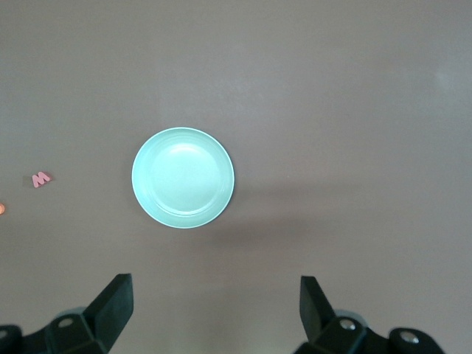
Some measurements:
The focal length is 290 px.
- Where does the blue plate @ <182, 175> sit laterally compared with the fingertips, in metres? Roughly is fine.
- 0.10 metres to the left.
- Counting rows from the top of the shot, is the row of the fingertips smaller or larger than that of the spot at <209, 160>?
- Larger.
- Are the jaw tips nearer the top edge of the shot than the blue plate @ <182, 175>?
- No.
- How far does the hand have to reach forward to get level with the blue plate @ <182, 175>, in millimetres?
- 415 millimetres.
